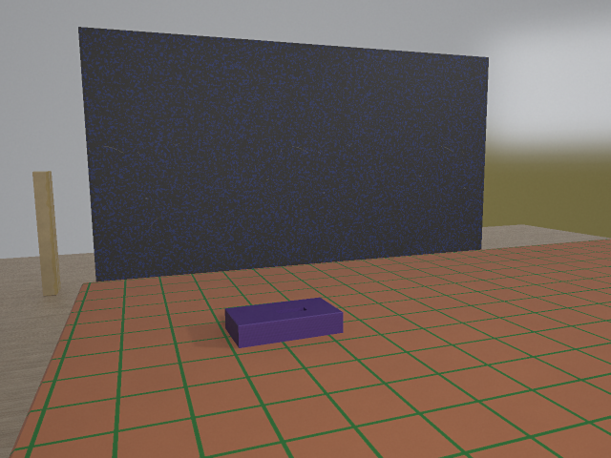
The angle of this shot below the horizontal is 8 deg.
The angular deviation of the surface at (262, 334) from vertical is 0 deg.
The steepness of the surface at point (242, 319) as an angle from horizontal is 0 deg.
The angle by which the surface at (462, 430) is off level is 0 deg.
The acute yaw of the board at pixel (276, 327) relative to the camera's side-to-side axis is 21 deg.
